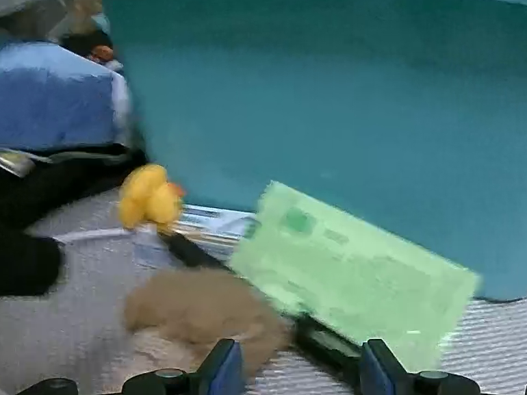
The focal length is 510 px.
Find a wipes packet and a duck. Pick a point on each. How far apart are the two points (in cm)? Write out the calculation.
Wipes packet: pixel (354, 283), depth ≈ 20.8 cm
Duck: pixel (152, 198), depth ≈ 24.7 cm
Gap in the image plane ≈ 10.3 cm
Depth gap = 24.7 - 20.8 = 3.9 cm
Total distance = √(gap in the image plane² + depth gap²) = √(10.3² + 3.9²) = 11.0 cm
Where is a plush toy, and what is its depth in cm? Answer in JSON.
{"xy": [197, 311], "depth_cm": 18.7}
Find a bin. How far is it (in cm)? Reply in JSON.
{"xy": [354, 105], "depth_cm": 19.8}
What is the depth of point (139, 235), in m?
0.256
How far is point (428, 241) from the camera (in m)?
0.226
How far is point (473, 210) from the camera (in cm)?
20.6
